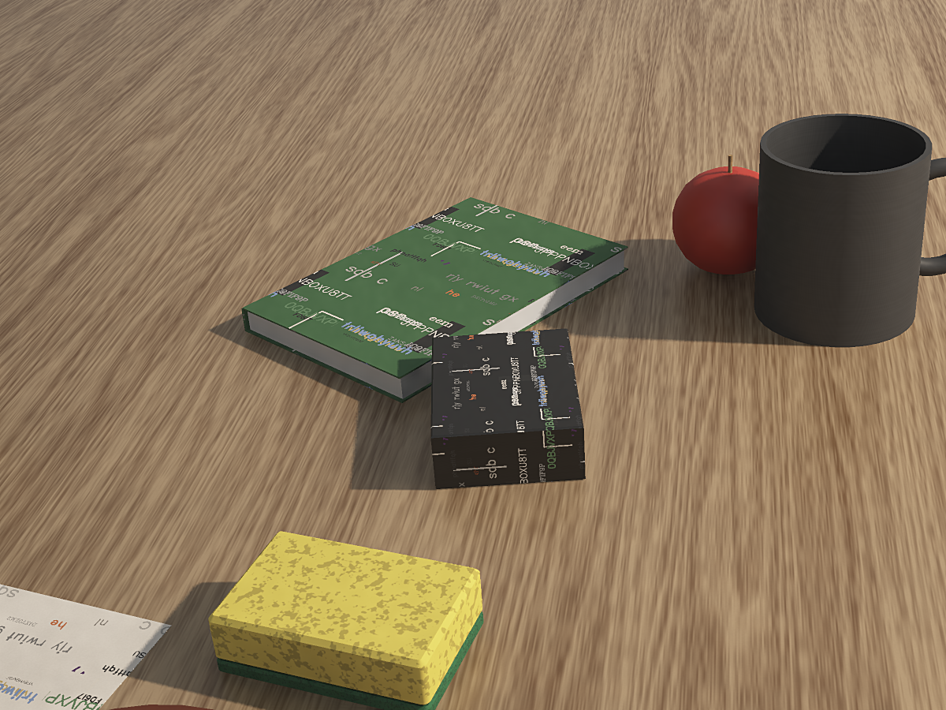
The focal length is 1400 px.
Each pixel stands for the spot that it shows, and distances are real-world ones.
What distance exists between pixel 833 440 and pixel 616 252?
20.4 cm

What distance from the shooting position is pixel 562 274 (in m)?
0.79

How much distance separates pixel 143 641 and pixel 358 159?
513 mm

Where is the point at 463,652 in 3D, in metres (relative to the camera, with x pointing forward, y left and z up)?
(0.538, 0.004, -0.115)

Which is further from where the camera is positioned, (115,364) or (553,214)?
(553,214)

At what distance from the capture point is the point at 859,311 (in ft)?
2.35

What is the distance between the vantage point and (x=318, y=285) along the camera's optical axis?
0.80 meters

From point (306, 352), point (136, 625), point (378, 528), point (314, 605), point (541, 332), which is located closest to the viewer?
point (314, 605)

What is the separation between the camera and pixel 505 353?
0.69 meters

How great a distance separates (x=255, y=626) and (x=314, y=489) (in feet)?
0.43

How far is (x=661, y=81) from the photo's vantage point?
1.11 metres

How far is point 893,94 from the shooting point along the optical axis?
1.05 metres

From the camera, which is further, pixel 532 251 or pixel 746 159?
pixel 746 159

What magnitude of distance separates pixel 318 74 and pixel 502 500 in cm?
64.5

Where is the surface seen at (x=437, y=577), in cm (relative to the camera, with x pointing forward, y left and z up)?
(54.1, 1.4, -8.6)

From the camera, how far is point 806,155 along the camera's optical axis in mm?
760

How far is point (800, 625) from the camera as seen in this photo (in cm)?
54.4
